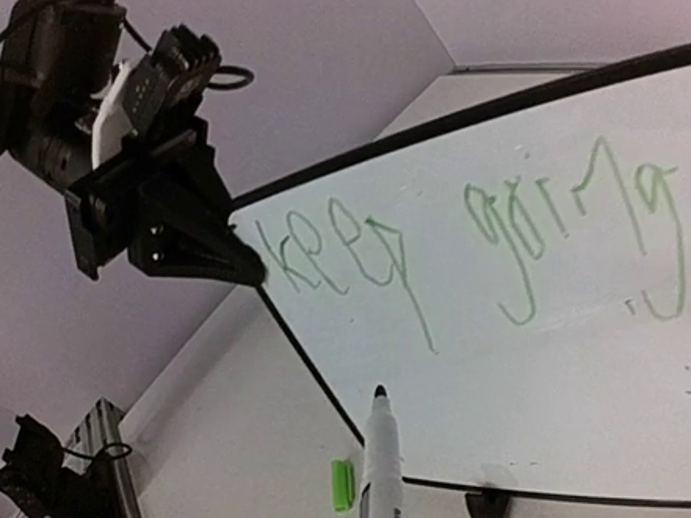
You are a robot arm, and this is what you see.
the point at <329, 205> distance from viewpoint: 228 millimetres.
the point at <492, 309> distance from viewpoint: 207 millimetres.
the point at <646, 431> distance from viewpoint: 193 millimetres.
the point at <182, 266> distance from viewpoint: 294 millimetres.
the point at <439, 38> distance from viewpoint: 822 millimetres.
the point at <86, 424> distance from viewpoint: 694 millimetres.
